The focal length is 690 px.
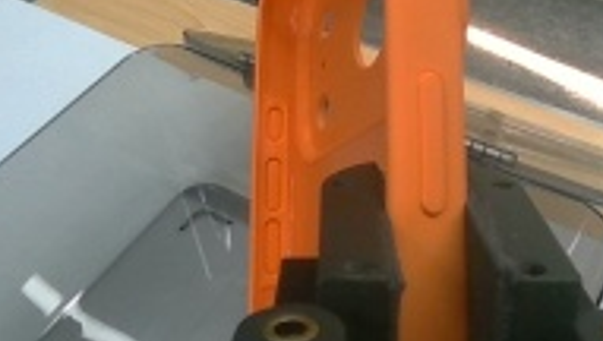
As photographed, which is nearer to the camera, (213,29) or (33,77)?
(33,77)

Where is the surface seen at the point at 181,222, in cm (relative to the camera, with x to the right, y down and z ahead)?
(-6.4, 2.9, 37.9)

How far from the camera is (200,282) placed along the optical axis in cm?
35.2

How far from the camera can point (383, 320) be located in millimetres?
76

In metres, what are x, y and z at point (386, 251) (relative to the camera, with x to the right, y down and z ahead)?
(0.010, 0.010, 0.082)

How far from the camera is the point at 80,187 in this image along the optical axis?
1.087 ft

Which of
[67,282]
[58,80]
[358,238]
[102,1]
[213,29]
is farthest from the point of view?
[102,1]

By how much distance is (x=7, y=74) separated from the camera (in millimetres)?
482

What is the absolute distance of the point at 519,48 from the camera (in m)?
1.437

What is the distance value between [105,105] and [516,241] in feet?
0.883

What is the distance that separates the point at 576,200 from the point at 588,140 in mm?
176

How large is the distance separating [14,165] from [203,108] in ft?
0.536

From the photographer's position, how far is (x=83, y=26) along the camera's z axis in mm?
514

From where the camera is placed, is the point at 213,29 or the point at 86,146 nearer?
the point at 86,146

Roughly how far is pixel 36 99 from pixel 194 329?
21.5 centimetres

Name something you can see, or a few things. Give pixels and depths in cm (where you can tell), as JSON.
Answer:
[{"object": "clear lid", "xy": [569, 149]}, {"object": "case", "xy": [380, 80]}, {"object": "box", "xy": [80, 285], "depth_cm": 35.6}]

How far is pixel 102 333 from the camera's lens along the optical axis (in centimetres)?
33.8

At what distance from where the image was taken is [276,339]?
7.0cm
